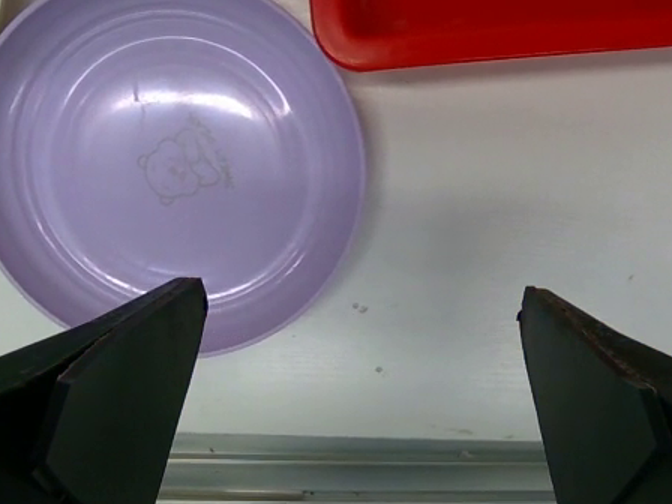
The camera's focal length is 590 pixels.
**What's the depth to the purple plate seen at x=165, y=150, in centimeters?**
Its depth is about 32.2 cm.

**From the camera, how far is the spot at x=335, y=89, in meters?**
The depth is 0.299 m.

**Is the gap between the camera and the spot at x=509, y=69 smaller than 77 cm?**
yes

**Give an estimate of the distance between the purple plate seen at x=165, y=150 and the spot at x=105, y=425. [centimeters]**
Estimated: 23.9 cm.

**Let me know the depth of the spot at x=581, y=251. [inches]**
13.3 in or so.

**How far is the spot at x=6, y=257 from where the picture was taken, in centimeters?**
Around 31.3 cm.

